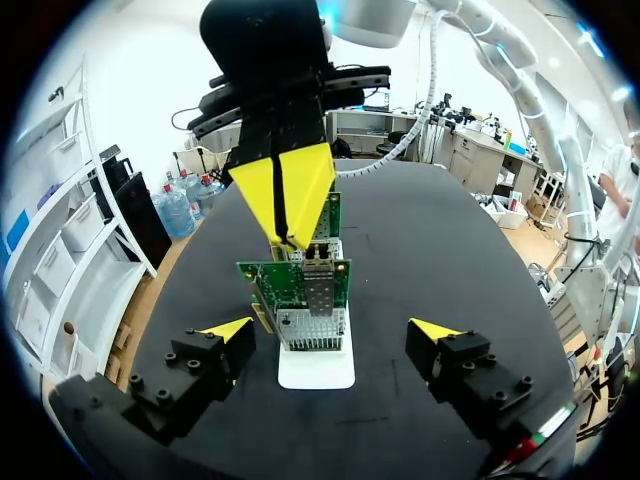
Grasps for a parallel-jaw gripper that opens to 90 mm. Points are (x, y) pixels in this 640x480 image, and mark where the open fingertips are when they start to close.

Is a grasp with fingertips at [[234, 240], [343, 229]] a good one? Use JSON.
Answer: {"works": false, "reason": "misses"}

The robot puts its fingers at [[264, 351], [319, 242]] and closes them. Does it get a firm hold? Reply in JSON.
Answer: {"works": false, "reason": "blocked"}

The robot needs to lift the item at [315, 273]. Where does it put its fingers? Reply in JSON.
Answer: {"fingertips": [[229, 291], [367, 281]]}

